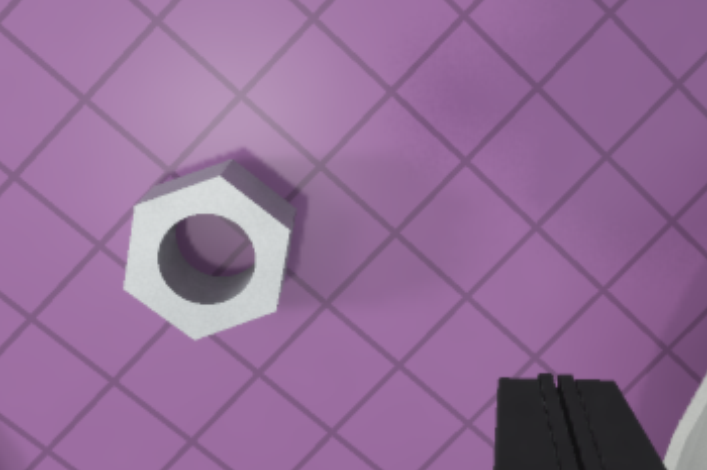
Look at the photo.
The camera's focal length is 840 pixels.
To grasp the nut seen at (x=192, y=287), the jaws have to slide left.
The lateral move that lines the hand up with the point at (x=699, y=257) is 2in to the right.
To be level with the nut seen at (x=192, y=287), the gripper must still advance 3in.
